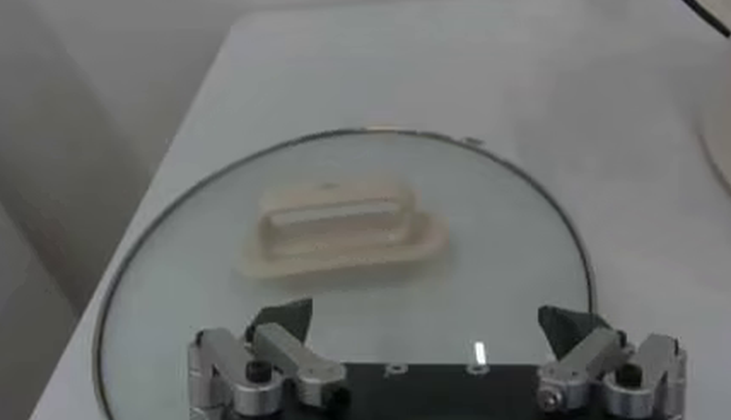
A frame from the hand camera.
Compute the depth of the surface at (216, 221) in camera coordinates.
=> Maybe 0.385 meters.
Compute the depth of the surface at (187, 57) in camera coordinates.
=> Maybe 0.682 meters.
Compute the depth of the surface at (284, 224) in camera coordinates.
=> Maybe 0.309 meters.
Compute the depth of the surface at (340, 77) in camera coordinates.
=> Maybe 0.519 meters.
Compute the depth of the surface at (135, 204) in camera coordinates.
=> Maybe 0.839 meters.
